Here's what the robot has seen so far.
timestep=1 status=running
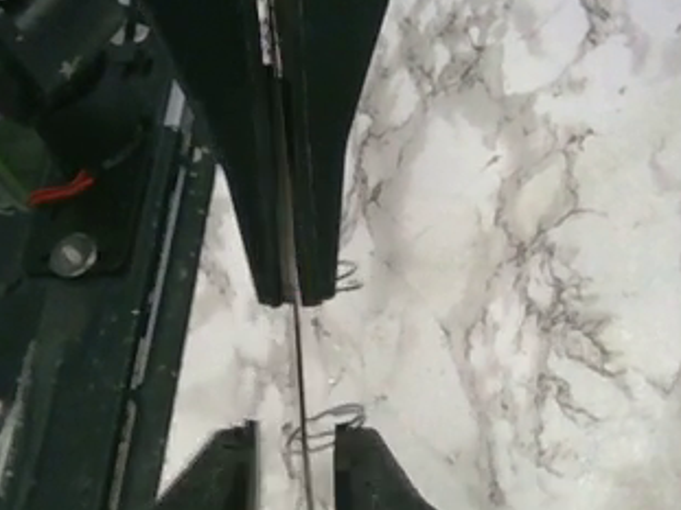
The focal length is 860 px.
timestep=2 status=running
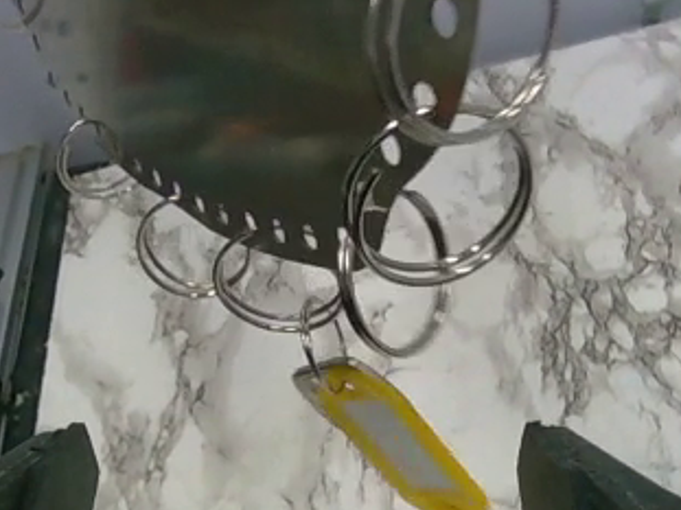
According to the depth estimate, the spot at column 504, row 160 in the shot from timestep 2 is 605 millimetres from the camera.
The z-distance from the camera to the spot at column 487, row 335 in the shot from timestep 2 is 481 millimetres.
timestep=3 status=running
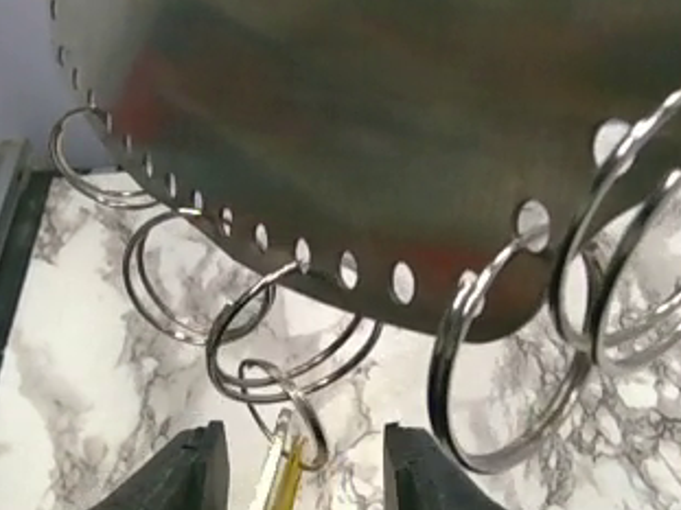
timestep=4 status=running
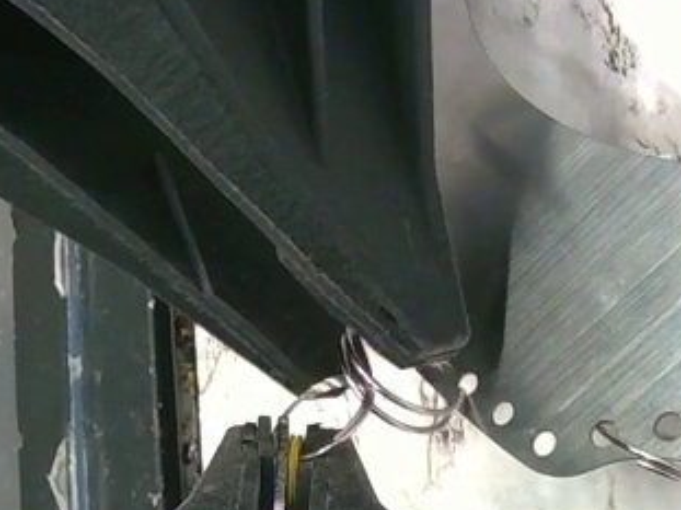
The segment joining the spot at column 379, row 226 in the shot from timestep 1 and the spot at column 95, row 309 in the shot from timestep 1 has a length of 174 millimetres.
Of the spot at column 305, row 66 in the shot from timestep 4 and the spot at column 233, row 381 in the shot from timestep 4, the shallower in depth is the spot at column 305, row 66 in the shot from timestep 4.
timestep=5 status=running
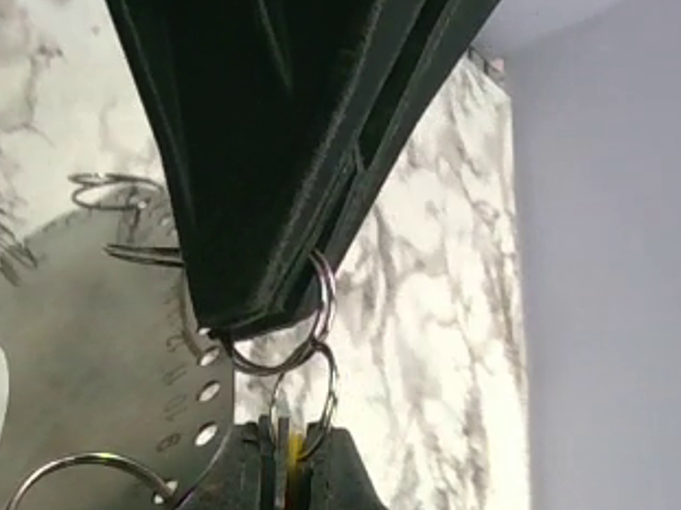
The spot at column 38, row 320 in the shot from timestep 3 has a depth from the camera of 540 millimetres.
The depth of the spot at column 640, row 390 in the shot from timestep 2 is 430 millimetres.
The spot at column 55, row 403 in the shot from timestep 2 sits 510 millimetres from the camera.
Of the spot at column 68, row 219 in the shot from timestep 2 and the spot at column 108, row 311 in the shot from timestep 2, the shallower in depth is the spot at column 108, row 311 in the shot from timestep 2.
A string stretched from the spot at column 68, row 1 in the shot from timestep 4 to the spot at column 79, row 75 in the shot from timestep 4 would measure 38 millimetres.
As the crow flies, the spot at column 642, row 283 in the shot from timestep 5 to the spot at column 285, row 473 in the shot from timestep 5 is 684 millimetres.
